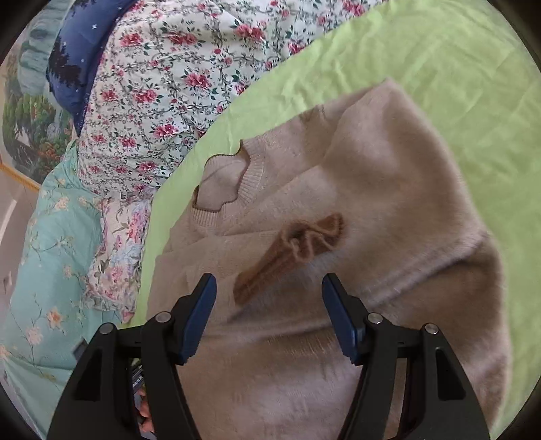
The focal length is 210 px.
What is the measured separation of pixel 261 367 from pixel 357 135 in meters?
0.213

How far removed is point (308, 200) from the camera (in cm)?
18.4

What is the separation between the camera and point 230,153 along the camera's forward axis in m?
0.313

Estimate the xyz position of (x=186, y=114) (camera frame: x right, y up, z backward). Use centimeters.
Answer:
(-18.0, 23.7, -38.4)

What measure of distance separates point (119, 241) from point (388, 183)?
68.5cm

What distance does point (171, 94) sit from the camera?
334mm

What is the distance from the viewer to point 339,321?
8.1 centimetres

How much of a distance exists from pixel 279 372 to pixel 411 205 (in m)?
0.158

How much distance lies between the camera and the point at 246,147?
0.852 feet

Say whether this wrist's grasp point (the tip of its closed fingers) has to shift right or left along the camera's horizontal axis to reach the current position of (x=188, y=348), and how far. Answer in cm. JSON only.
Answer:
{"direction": "left", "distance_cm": 3.2}

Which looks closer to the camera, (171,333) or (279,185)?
(171,333)

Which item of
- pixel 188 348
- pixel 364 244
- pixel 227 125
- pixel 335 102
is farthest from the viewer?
pixel 227 125

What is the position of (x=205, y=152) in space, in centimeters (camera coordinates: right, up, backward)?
(-12.4, 13.9, -38.2)

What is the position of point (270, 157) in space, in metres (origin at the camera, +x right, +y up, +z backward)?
(0.002, 0.078, -0.238)

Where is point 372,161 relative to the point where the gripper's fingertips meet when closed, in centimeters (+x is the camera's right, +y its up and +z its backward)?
(7.6, 8.2, -0.7)

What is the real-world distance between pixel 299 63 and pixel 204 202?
0.274 m

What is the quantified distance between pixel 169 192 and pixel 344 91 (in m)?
0.449

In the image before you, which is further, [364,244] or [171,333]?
[364,244]

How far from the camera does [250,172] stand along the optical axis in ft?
0.818

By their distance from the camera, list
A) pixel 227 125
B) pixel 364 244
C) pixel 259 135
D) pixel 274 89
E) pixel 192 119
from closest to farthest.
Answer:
pixel 364 244, pixel 259 135, pixel 274 89, pixel 227 125, pixel 192 119

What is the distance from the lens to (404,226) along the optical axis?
0.104 meters

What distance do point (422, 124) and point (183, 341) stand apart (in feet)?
0.608

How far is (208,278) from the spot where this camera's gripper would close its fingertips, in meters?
0.041

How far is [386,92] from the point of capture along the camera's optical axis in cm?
13.1

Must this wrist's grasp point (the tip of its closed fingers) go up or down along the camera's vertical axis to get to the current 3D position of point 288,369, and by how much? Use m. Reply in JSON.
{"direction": "down", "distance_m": 0.079}

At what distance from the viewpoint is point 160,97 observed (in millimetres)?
328

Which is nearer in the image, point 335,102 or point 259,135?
point 335,102
